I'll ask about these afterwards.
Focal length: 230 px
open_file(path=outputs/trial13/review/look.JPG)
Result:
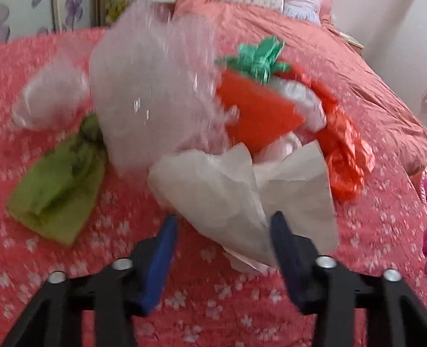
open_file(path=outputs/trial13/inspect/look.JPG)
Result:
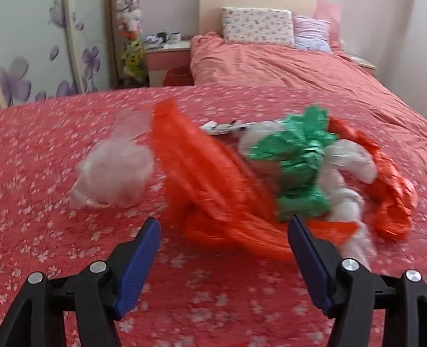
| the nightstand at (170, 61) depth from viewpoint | 186.1 cm |
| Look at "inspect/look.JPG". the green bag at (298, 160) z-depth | 20.0 cm |
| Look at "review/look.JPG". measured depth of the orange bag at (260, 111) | 14.3 cm |
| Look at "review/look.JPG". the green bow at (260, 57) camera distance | 18.3 cm |
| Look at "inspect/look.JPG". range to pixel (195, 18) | 192.9 cm |
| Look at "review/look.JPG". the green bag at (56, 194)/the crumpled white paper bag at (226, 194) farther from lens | the green bag |
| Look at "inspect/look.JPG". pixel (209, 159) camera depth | 16.2 cm |
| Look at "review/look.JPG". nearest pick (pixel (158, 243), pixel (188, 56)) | pixel (158, 243) |
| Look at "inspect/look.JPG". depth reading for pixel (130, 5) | 161.3 cm |
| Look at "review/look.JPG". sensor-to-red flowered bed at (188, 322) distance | 11.7 cm |
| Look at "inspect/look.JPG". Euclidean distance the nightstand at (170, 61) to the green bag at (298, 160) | 197.6 cm |
